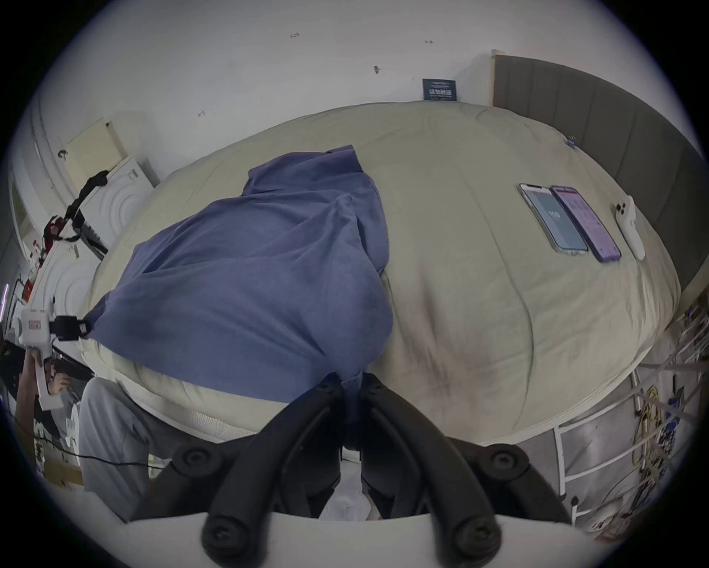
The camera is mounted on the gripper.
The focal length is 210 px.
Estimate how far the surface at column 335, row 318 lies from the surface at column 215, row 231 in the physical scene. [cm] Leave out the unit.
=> 25.2
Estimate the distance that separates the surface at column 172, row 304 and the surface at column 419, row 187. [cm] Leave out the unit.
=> 36.8
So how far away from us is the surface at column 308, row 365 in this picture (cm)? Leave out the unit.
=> 15.7
